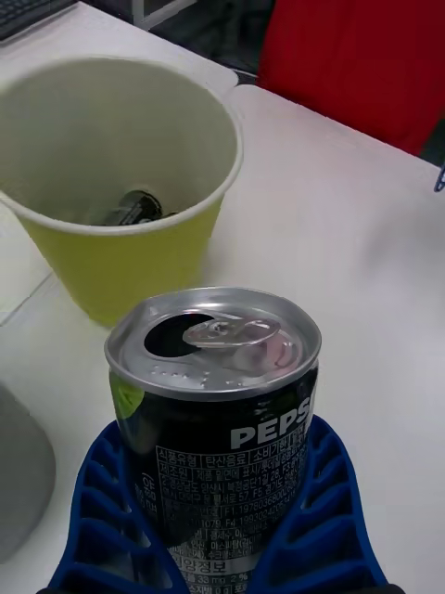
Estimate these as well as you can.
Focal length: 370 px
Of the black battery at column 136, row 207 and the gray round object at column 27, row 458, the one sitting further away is the black battery.
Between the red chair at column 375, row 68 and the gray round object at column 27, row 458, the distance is 0.738 m.
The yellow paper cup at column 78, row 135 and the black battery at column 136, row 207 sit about 0.096 m from each other.
